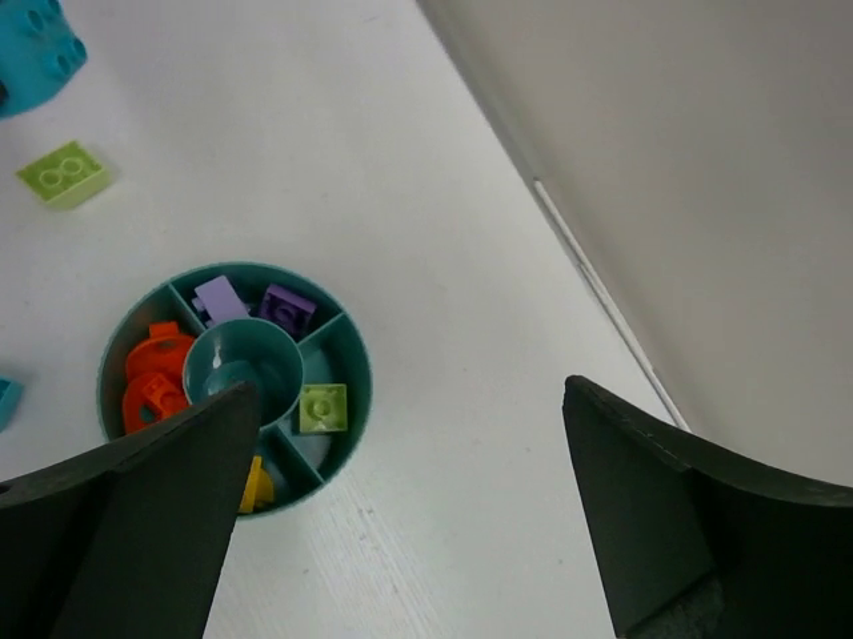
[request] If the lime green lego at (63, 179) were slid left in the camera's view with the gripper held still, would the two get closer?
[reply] no
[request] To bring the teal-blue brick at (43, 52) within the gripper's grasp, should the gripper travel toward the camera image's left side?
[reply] yes
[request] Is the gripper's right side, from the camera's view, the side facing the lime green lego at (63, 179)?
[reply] no
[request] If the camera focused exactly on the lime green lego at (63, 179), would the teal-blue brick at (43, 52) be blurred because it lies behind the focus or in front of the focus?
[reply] in front of the focus
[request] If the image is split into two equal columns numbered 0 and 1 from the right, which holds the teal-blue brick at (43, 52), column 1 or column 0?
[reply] column 1
